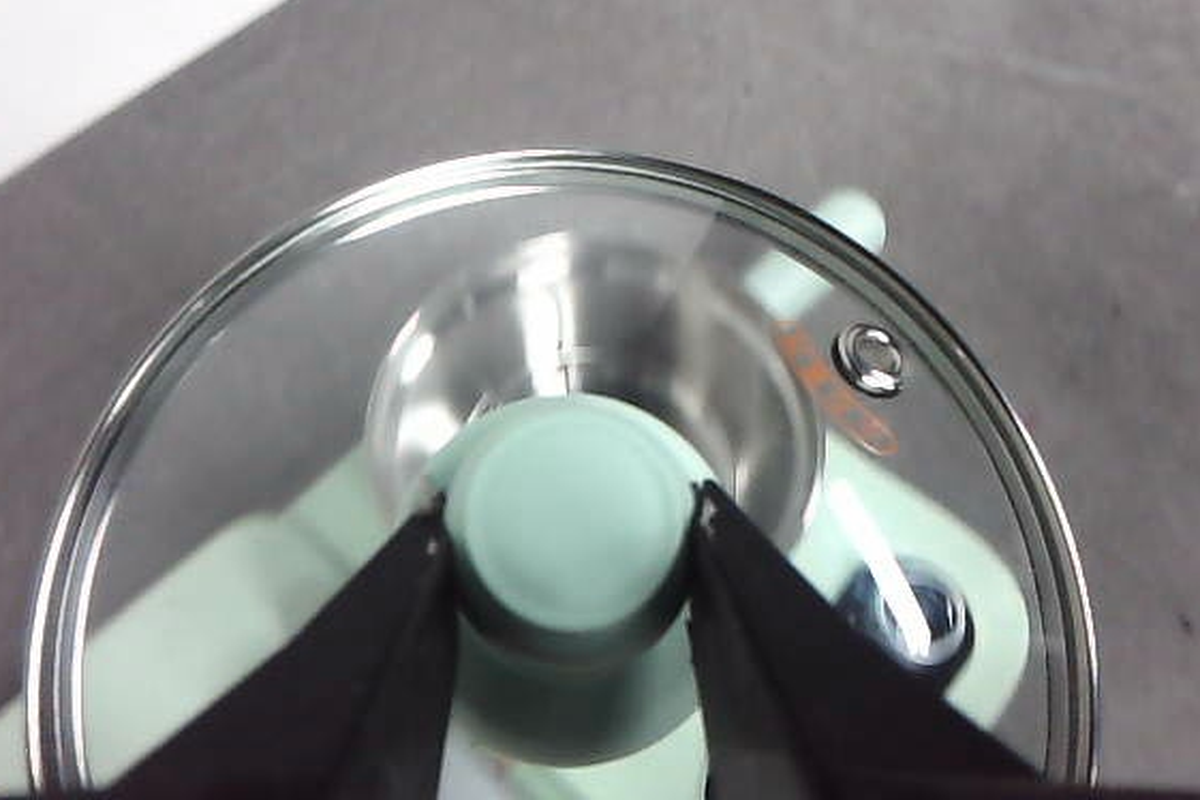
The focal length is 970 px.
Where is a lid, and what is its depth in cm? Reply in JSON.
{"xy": [820, 420], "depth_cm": 17.4}
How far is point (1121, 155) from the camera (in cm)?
57.8
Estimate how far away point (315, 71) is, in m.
0.621
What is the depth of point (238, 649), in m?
0.365
